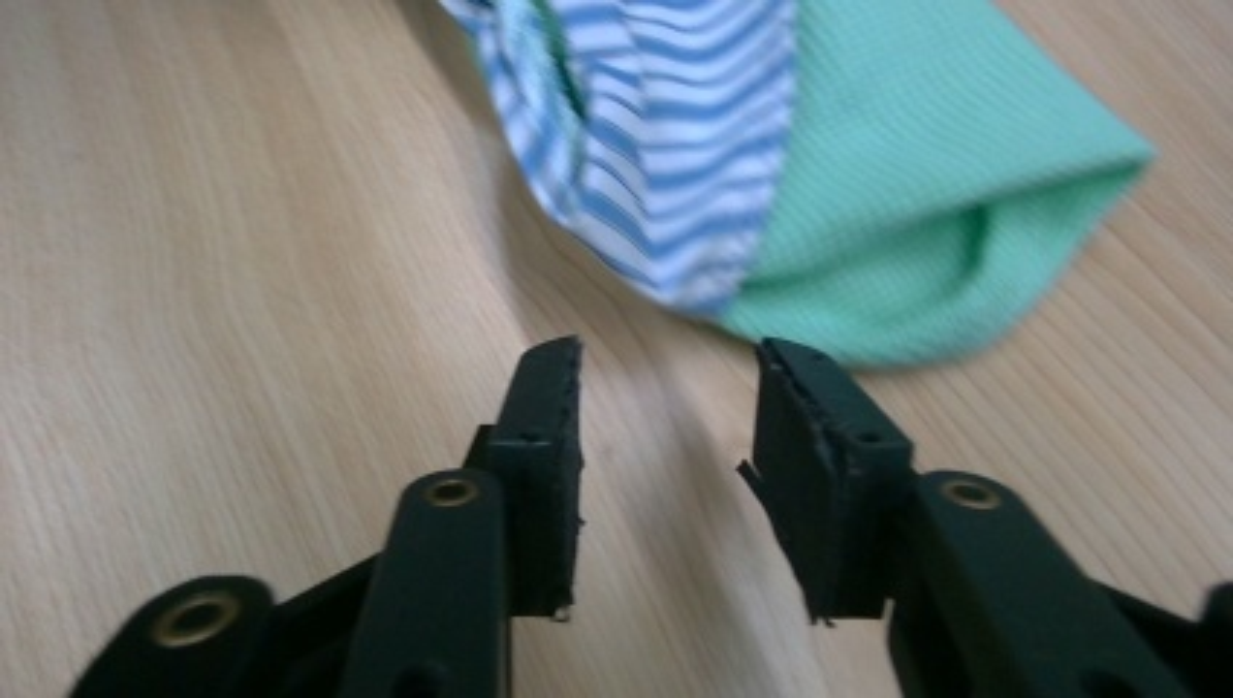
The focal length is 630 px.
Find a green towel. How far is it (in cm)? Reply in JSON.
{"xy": [961, 167], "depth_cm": 13.7}
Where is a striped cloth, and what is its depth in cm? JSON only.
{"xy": [641, 85], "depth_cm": 13.6}
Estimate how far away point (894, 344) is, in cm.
13.6
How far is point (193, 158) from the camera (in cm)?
14.2
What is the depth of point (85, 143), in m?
0.141
